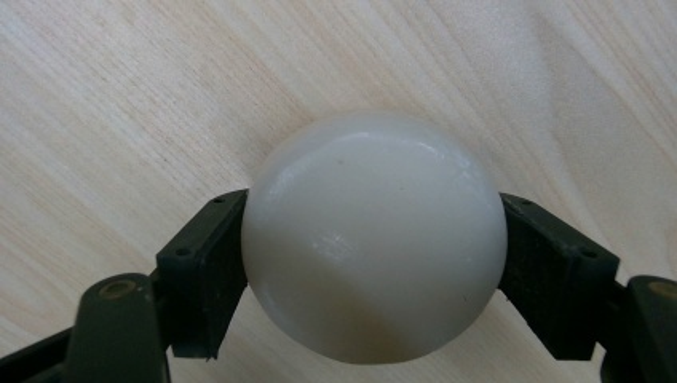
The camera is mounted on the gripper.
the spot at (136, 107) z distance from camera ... 11.3 cm
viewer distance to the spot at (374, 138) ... 7.5 cm
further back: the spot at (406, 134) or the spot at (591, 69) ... the spot at (591, 69)
